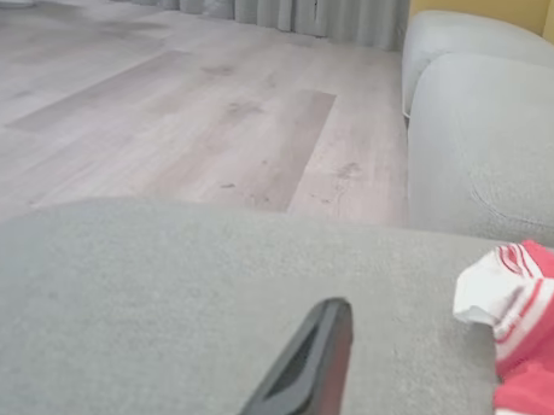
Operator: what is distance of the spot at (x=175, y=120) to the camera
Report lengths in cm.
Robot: 189.3 centimeters
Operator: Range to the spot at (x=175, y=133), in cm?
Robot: 177.4 centimeters
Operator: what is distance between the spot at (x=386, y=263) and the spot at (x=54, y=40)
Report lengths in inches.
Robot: 97.9 inches
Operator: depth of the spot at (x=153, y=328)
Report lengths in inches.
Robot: 12.9 inches
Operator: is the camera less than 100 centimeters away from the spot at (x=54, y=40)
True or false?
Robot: False
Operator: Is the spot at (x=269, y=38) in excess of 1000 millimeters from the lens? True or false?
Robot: True
